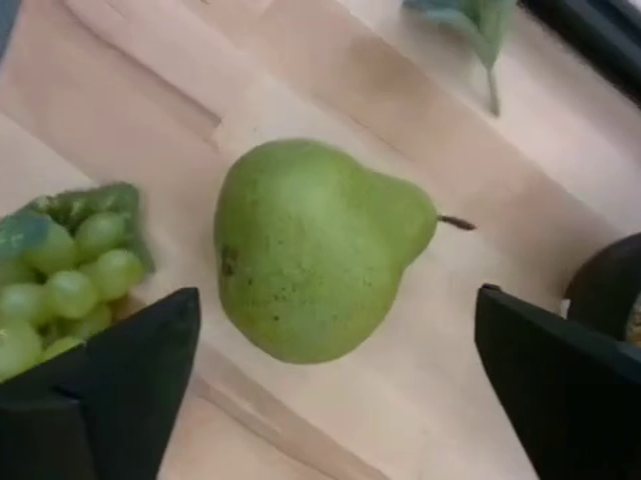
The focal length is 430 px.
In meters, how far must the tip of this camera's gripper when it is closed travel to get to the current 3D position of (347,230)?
0.037

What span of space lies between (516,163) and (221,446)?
194 millimetres

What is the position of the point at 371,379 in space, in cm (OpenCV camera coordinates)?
(2.4, 6.6, 20.9)

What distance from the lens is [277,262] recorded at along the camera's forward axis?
0.144 m

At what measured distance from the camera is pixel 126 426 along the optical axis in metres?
0.071

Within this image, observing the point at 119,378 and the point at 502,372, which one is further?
the point at 502,372

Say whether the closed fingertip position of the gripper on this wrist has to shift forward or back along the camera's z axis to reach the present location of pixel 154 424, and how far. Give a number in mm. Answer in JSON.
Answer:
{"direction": "back", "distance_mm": 28}

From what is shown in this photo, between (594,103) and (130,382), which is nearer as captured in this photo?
(130,382)

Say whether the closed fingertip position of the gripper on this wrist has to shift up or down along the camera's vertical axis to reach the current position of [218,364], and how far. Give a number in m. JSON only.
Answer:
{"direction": "down", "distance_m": 0.040}

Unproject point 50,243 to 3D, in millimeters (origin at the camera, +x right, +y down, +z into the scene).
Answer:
(-101, 1, 158)

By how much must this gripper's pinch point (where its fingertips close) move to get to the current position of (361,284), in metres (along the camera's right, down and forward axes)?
(0.007, -0.003, 0.034)

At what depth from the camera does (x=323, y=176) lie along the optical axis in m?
0.143

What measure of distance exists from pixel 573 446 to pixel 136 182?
186 millimetres

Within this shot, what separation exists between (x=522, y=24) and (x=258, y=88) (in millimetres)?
128

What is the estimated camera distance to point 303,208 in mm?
140

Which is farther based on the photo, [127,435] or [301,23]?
[301,23]

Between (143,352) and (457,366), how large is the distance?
172mm

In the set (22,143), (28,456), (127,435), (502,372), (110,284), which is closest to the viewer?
(28,456)

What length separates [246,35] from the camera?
0.646ft

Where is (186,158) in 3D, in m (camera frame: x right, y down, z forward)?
(-0.061, -0.038, 0.197)

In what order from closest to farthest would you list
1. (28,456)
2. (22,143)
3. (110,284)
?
(28,456) < (110,284) < (22,143)

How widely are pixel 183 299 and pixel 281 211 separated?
0.054 meters

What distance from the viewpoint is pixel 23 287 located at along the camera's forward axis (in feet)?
0.499

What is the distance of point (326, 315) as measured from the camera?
0.147 m

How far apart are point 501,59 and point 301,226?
138mm

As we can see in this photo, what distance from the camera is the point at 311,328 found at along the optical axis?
0.150m

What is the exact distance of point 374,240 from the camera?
14.4 centimetres
